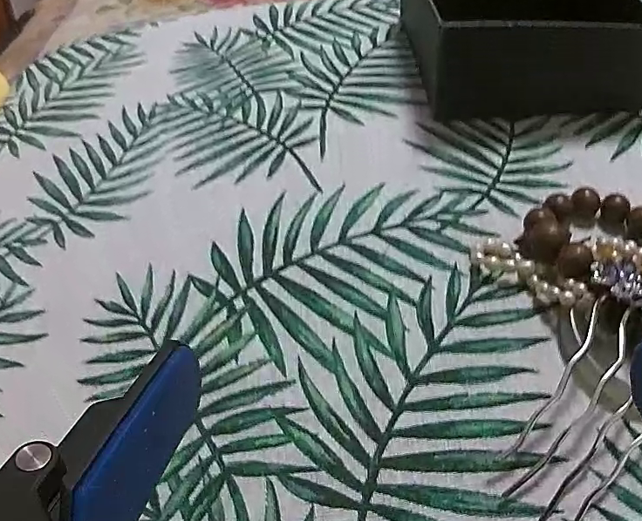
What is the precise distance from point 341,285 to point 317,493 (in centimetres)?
8.1

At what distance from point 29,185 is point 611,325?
287 millimetres

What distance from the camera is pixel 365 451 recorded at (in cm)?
16.4

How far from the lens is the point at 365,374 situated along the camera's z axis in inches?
7.16

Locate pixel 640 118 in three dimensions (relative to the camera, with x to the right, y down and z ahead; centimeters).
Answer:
(17.9, -7.8, 25.6)

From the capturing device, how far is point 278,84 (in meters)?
0.300

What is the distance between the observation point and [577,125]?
0.256m

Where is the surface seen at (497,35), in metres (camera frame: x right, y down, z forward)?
(0.079, -0.103, 0.221)

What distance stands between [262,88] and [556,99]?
16.5cm

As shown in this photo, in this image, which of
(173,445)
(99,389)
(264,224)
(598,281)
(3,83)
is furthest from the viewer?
(3,83)

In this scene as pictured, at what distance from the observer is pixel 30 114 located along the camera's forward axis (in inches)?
12.27

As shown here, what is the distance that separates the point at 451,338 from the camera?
187 mm

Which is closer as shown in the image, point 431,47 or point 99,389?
point 99,389

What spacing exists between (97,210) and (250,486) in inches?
6.03

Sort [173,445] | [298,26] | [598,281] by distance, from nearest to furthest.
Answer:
[173,445] → [598,281] → [298,26]

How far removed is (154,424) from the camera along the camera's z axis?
9.8 centimetres

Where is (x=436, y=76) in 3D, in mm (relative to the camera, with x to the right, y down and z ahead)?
(55, -90, 246)

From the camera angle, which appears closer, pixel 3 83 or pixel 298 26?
pixel 298 26

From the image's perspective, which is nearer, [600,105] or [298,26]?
[600,105]

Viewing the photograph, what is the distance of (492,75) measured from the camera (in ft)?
0.785

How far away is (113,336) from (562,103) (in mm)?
244

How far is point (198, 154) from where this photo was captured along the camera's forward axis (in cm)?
26.6

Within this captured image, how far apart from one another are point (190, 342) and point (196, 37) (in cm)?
24.2
